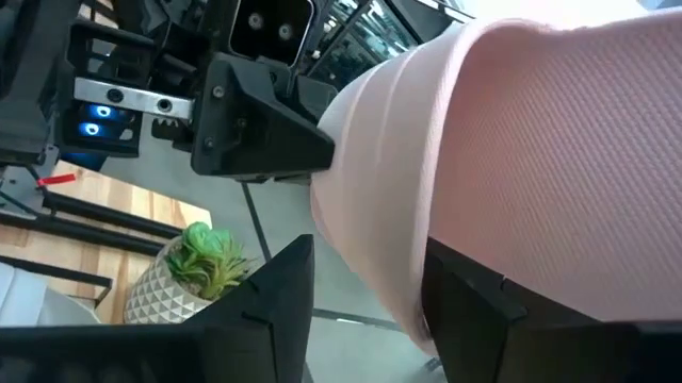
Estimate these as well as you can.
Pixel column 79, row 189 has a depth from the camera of 611 mm.
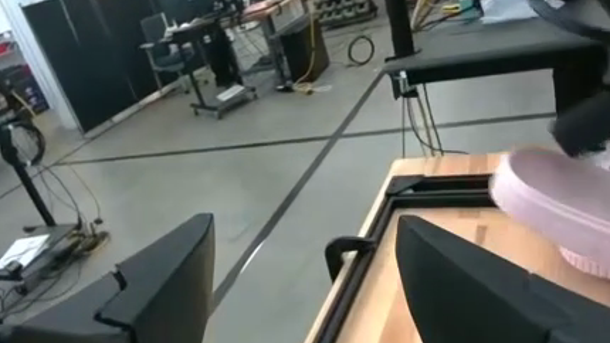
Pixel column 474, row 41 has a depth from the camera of 1042 mm.
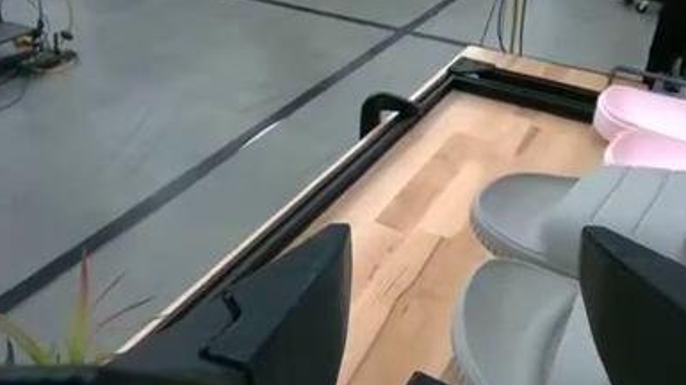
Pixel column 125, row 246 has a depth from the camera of 1733 mm.
